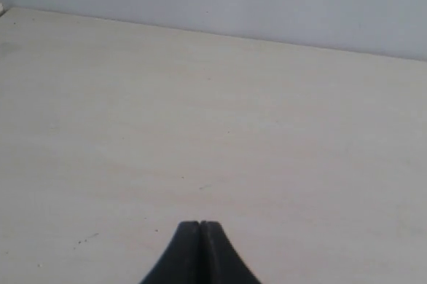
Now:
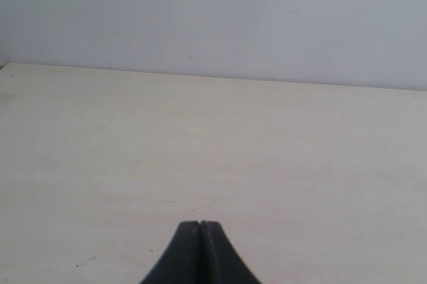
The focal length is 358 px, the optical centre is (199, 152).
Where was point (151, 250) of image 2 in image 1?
[156, 231]
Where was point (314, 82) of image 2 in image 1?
[340, 48]
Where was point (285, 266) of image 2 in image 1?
[294, 257]
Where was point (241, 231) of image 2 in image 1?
[250, 215]
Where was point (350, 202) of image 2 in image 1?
[368, 190]
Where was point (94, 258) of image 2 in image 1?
[96, 235]
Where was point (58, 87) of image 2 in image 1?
[64, 38]
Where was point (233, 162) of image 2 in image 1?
[247, 136]
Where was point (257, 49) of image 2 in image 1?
[282, 7]
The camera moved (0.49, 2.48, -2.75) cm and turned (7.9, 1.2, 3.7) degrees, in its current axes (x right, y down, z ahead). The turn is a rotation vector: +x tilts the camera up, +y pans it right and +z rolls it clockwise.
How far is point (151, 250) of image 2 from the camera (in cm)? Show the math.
In image 1: (156, 231)
Lens distortion: small
Corrected for the turn = (156, 231) rotated by (-7.9, -1.2, -3.7) degrees = (153, 288)
Shift in y = 288 - 250 = 38 px
Pixels from centre = 288 - 152 = 136 px
Depth = (focal length × move down - pixels from centre × move ahead) / shift = (358 × 2.48 - 136 × (-2.75)) / 38 = (887.84 - (-374)) / 38 = 1261.84 / 38 = 33.2 cm
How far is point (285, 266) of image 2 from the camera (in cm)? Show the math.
In image 1: (294, 257)
Lens distortion: small
Corrected for the turn = (294, 257) rotated by (-7.9, -1.2, -3.7) degrees = (299, 306)
Shift in y = 306 - 266 = 40 px
Pixels from centre = 306 - 152 = 154 px
Depth = (focal length × move down - pixels from centre × move ahead) / shift = (358 × 2.48 - 154 × (-2.75)) / 40 = (887.84 - (-423.5)) / 40 = 1311.34 / 40 = 32.8 cm
